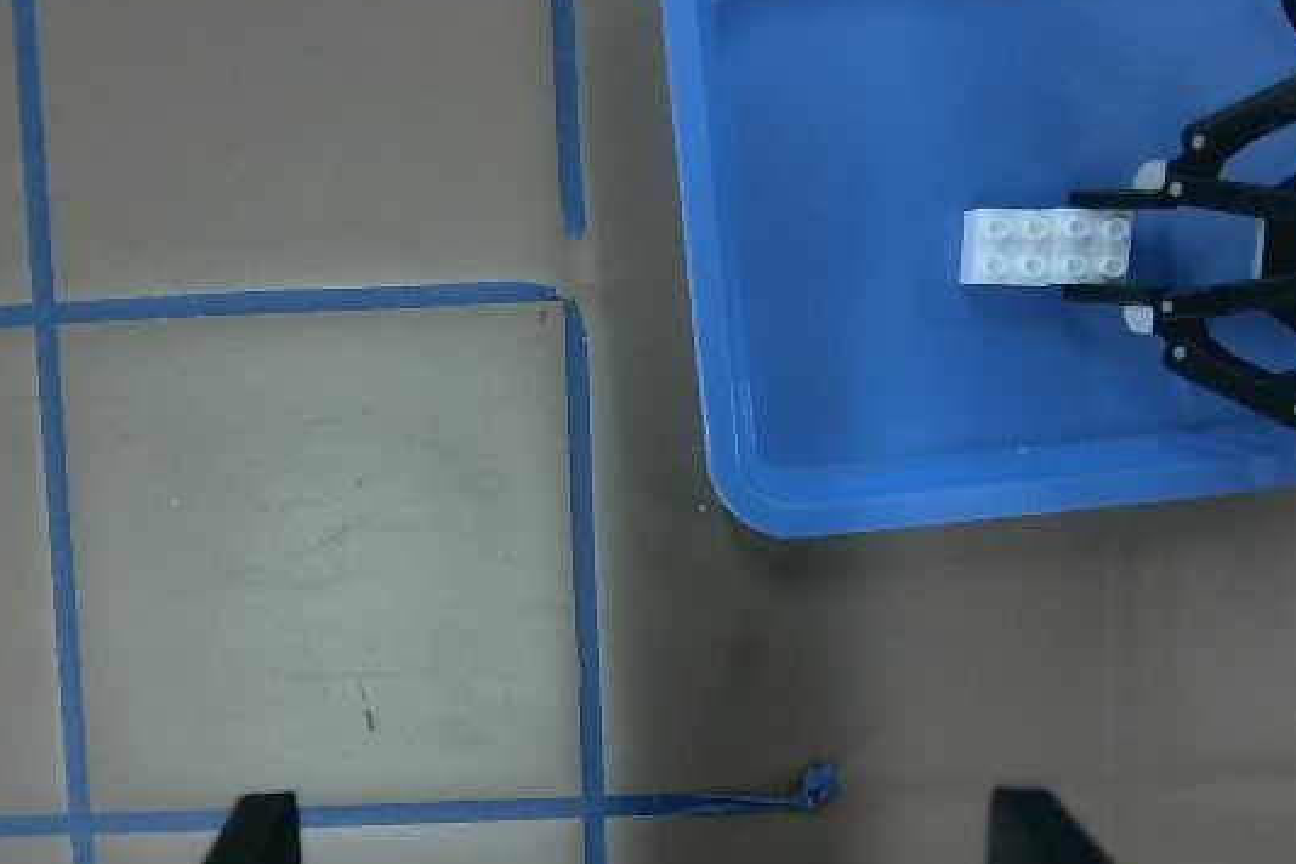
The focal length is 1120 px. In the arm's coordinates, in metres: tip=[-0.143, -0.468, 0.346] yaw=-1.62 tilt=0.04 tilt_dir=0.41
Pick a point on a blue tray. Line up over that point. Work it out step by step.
Blue tray: at (899, 57)
Where the gripper would land: (605, 474)
Gap right in the picture ≈ 0.131 m
Gap up in the picture ≈ 0.186 m
Picture right, in the arm's axes = (cos(yaw), sin(yaw)) = (cos(-1.62), sin(-1.62)) = (-0.049, -0.999)
Picture up, in the arm's axes = (-sin(yaw), cos(yaw)) = (0.999, -0.049)
Move = gap right · picture right + gap up · picture up = 0.131 · (-0.049, -0.999) + 0.186 · (0.999, -0.049) = (0.179, -0.140) m
New position = tip + move = (-0.143, -0.468) + (0.179, -0.140) = (0.036, -0.608) m
Length of the move = √(0.179² + (-0.140)²) = 0.227 m
Already lined up (within 0.02 m)? 0.227 ≥ 0.02, so no
